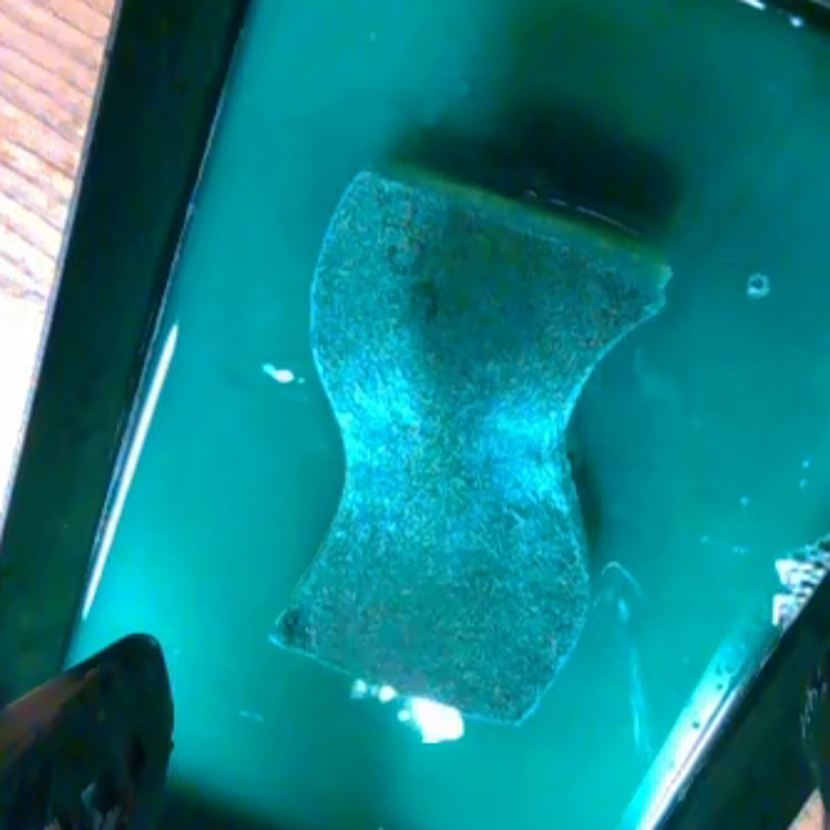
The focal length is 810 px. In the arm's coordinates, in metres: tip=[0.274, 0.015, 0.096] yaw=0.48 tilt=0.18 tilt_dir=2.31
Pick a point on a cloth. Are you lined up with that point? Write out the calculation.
Cloth: at (470, 446)
Spot straight below the gripper: (501, 451)
Error right in the picture ≈ -0.006 m
Error up in the picture ≈ 0.001 m
Picture right, in the arm's axes = (cos(yaw), sin(yaw)) = (cos(0.48), sin(0.48)) = (0.887, 0.462)
Picture up, in the arm's axes = (-sin(yaw), cos(yaw)) = (-0.462, 0.887)
Move = error right · picture right + error up · picture up = -0.006 · (0.887, 0.462) + 0.001 · (-0.462, 0.887) = (-0.006, -0.002) m
Target = tip + move = (0.274, 0.015) + (-0.006, -0.002) = (0.268, 0.013) m
Distance to move = √((-0.006)² + (-0.002)²) = 0.006 m
Lined up (within 0.02 m)? 0.006 < 0.02, so yes
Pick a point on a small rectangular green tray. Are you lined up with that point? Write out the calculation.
Small rectangular green tray: at (85, 321)
Spot straight below the gripper: (501, 451)
Error right in the picture ≈ -0.087 m
Error up in the picture ≈ 0.026 m
Picture right, in the arm's axes = (cos(yaw), sin(yaw)) = (cos(0.48), sin(0.48)) = (0.887, 0.462)
Picture up, in the arm's axes = (-sin(yaw), cos(yaw)) = (-0.462, 0.887)
Move = error right · picture right + error up · picture up = -0.087 · (0.887, 0.462) + 0.026 · (-0.462, 0.887) = (-0.089, -0.017) m
Target = tip + move = (0.274, 0.015) + (-0.089, -0.017) = (0.185, -0.002) m
Distance to move = √((-0.089)² + (-0.017)²) = 0.091 m
Lined up (within 0.02 m)? 0.091 ≥ 0.02, so no
